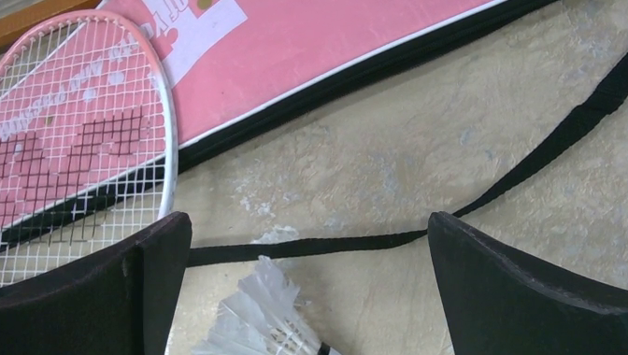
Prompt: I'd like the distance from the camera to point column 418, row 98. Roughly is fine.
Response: About 26 centimetres.

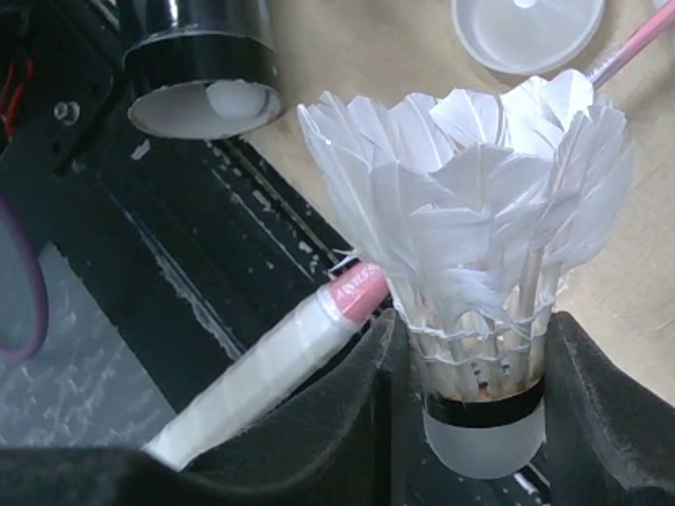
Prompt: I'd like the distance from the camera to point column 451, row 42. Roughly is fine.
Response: About 31 centimetres.

